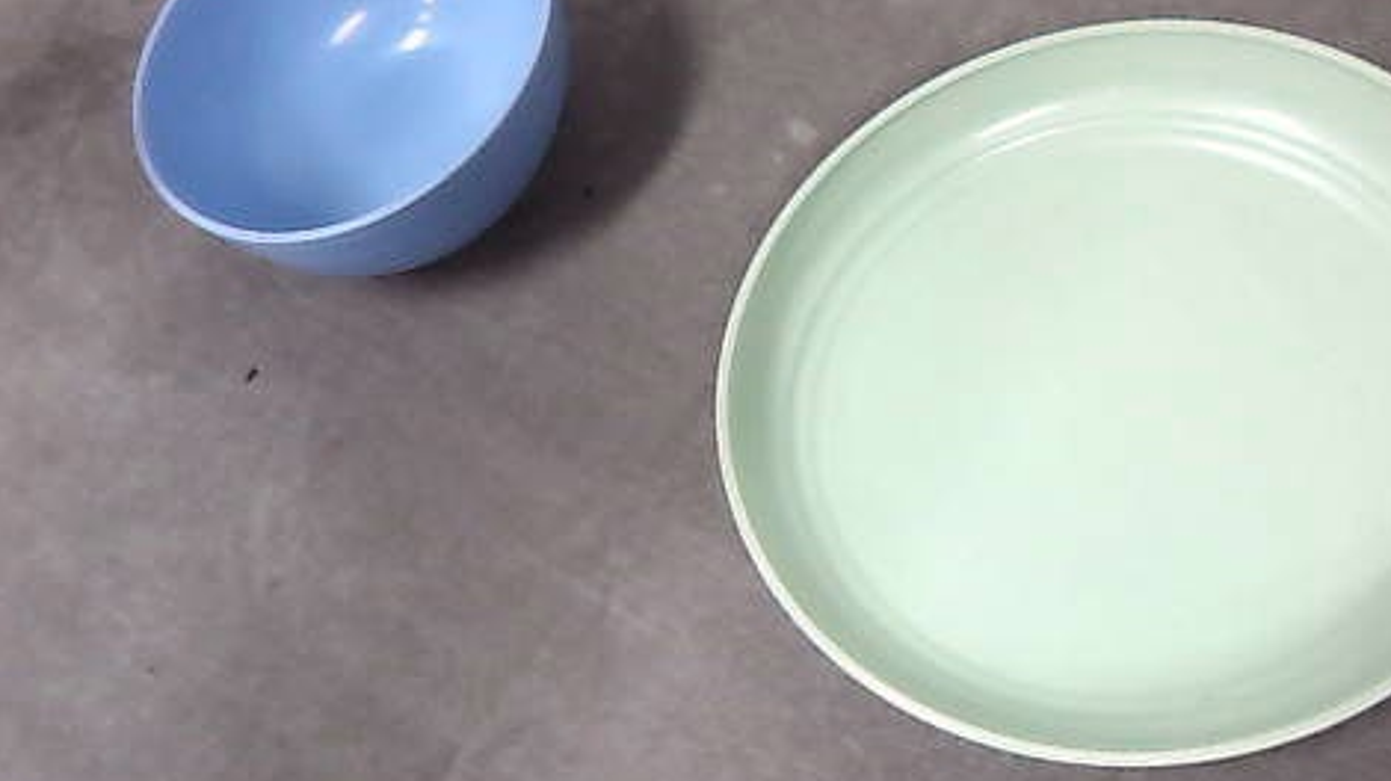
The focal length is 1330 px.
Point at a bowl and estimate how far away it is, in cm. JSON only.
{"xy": [353, 72], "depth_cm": 43.9}
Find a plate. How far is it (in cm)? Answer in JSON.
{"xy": [1149, 374], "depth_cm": 35.0}
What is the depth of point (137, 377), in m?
0.440
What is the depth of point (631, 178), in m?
0.416
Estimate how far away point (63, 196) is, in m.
0.478
